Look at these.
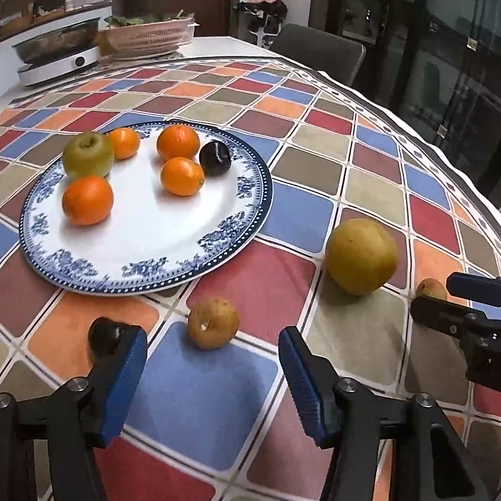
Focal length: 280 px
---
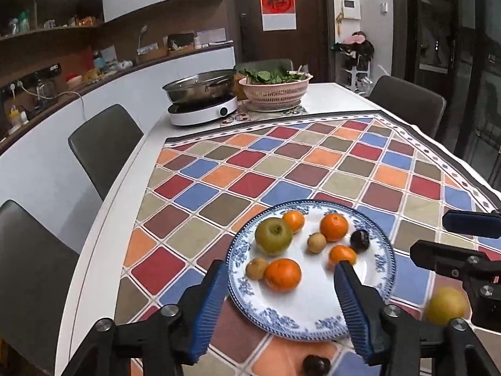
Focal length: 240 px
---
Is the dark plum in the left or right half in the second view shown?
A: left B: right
B
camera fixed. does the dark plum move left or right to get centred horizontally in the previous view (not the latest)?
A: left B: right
B
